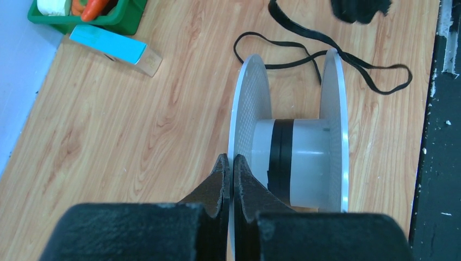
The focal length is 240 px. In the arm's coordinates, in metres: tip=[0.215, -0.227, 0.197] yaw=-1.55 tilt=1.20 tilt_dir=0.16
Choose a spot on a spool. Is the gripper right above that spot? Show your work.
Spool: pixel (295, 149)
Where the gripper would land: (278, 183)
Gap right in the picture ~ 0.036 m
Gap up in the picture ~ 0.012 m
Picture right, in the arm's axes = (cos(yaw), sin(yaw)) = (cos(-1.55), sin(-1.55)) = (0.021, -1.000)
Picture up, in the arm's axes = (-sin(yaw), cos(yaw)) = (1.000, 0.021)
Move = gap right * picture right + gap up * picture up = 0.036 * (0.021, -1.000) + 0.012 * (1.000, 0.021) = (0.013, -0.036) m
Goal = tip + move = (0.215, -0.227) + (0.013, -0.036) = (0.228, -0.263) m
Length of the move = sqrt(0.013**2 + (-0.036)**2) = 0.038 m
Lined up (within 0.02 m)? 0.038 >= 0.02, so no
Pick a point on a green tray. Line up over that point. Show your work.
Green tray: pixel (120, 23)
Where the gripper would land: (278, 183)
Gap right in the picture ~ -0.267 m
Gap up in the picture ~ 0.286 m
Picture right, in the arm's axes = (cos(yaw), sin(yaw)) = (cos(-1.55), sin(-1.55)) = (0.021, -1.000)
Picture up, in the arm's axes = (-sin(yaw), cos(yaw)) = (1.000, 0.021)
Move = gap right * picture right + gap up * picture up = -0.267 * (0.021, -1.000) + 0.286 * (1.000, 0.021) = (0.280, 0.273) m
Goal = tip + move = (0.215, -0.227) + (0.280, 0.273) = (0.495, 0.046) m
Length of the move = sqrt(0.280**2 + 0.273**2) = 0.391 m
Lined up to begin with (within 0.02 m)? 0.391 >= 0.02, so no
